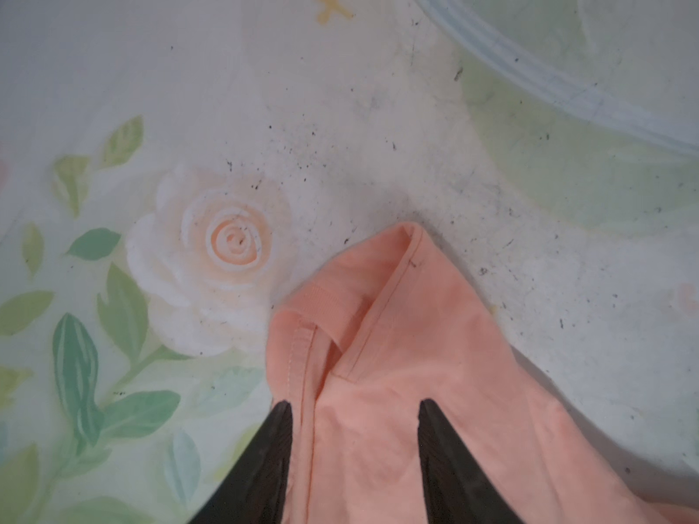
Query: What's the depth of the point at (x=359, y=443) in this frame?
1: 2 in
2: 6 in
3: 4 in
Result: 2
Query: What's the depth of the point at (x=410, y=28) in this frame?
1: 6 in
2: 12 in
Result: 1
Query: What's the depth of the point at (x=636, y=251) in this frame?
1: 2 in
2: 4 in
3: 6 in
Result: 3
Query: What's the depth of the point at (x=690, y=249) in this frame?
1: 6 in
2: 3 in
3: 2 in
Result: 1
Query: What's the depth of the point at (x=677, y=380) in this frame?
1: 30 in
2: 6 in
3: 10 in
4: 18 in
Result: 2
